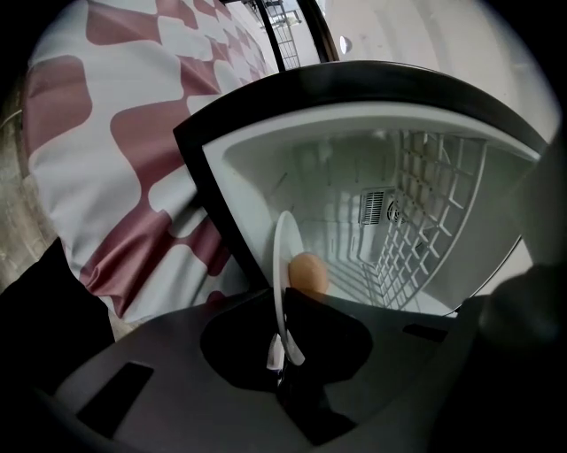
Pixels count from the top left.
More than 14 cm between the camera and the spot at [322, 153]? Yes
More than 60 cm between the camera and the fridge at [328, 176]? No
More than 14 cm between the camera and the spot at [338, 144]? Yes
More than 20 cm between the camera and the spot at [333, 167]? Yes
More than 40 cm between the camera and the spot at [340, 208]? No
More than 11 cm between the camera and the spot at [347, 160]? Yes
The fridge at [328, 176] to the spot at [347, 160], how far? [cm] 4.9 cm
Range to the spot at [264, 178]? [cm] 13.3 cm
